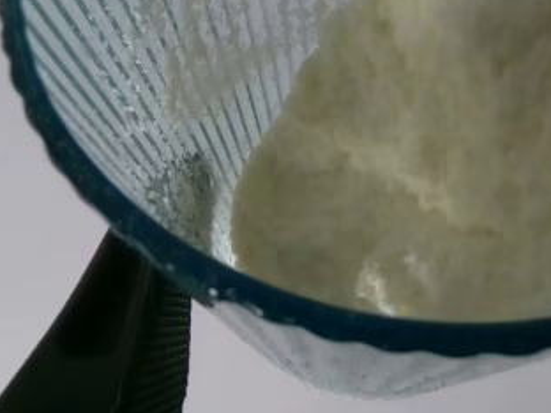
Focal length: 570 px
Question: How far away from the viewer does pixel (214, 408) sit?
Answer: 44.0 cm

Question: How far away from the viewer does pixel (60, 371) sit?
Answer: 8.1 cm

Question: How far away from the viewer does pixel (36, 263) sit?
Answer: 42.1 cm

